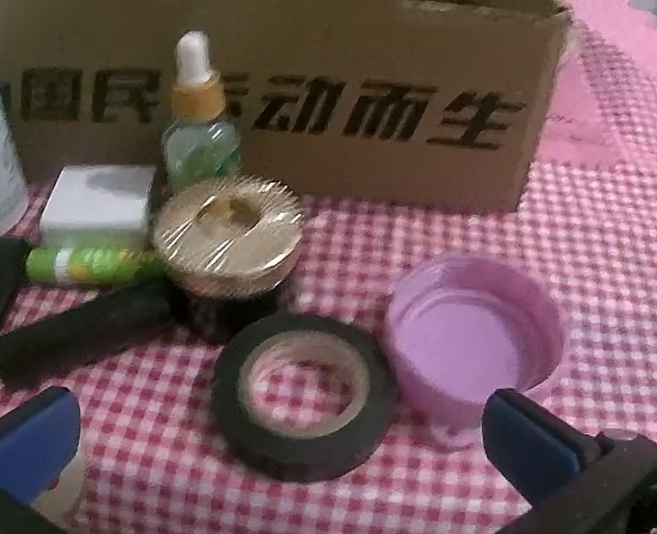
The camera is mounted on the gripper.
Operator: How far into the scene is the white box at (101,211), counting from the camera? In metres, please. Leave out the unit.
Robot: 0.273
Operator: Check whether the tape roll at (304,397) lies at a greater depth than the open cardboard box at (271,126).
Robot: No.
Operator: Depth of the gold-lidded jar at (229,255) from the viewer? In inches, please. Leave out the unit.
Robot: 9.3
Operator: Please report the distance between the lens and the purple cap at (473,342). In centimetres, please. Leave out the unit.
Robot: 25.9
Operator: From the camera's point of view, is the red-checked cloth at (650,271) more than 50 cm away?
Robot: No.
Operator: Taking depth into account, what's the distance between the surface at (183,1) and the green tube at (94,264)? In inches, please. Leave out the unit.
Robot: 4.8
